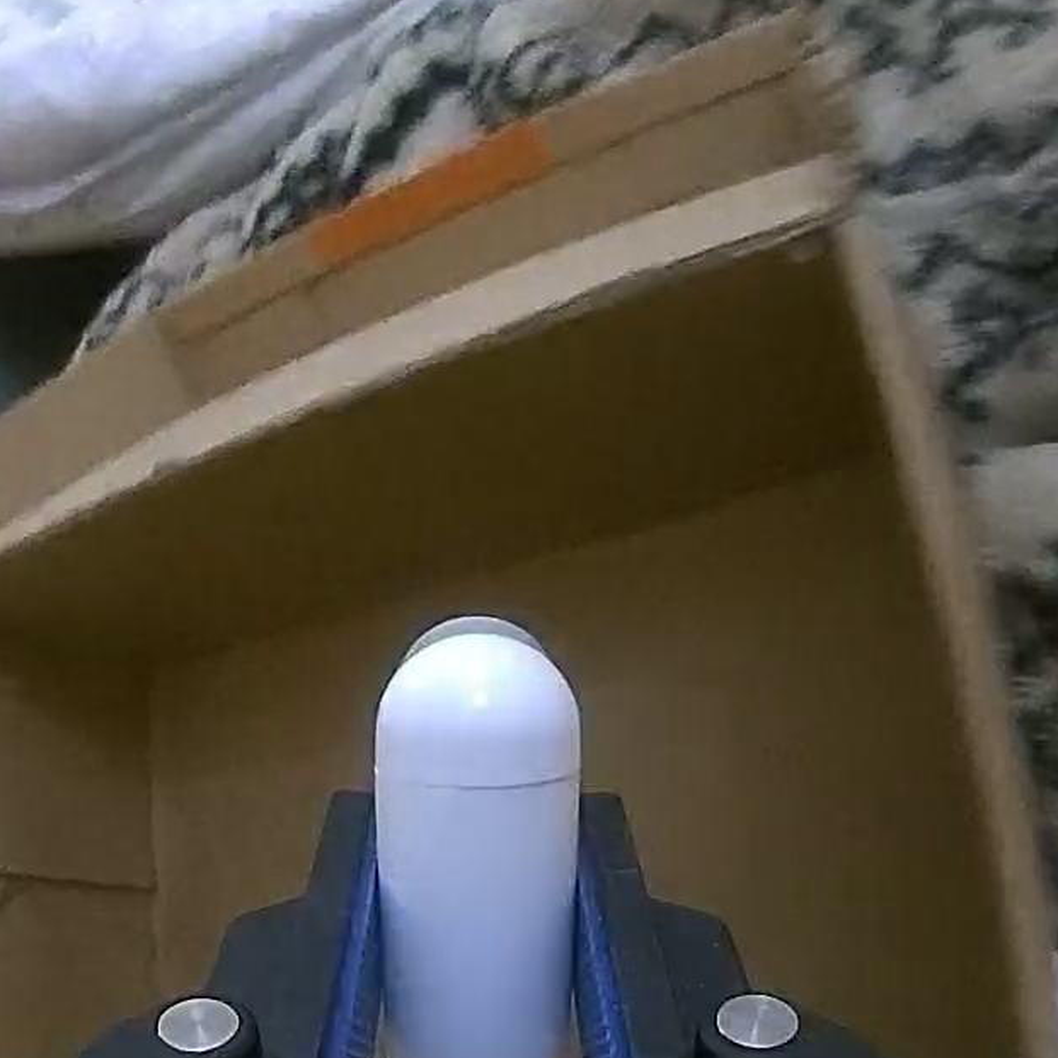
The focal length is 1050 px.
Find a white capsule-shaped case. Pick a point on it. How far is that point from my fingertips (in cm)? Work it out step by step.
Where the fingertips would meet: at (490, 851), depth ≈ 12.9 cm
White capsule-shaped case: at (476, 881), depth ≈ 9.9 cm
Forward = object depth - fingertip depth = 9.9 - 12.9 = -3.0 cm
Right of the fingertips ≈ -0.2 cm
Down from the fingertips ≈ -0.5 cm
Distance = √(forward² + right² + down²) = √((-3.0)² + (-0.2)² + (-0.5)²) = 3.0 cm
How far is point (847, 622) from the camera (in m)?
0.245
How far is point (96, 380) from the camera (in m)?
0.391
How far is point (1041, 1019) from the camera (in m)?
0.119
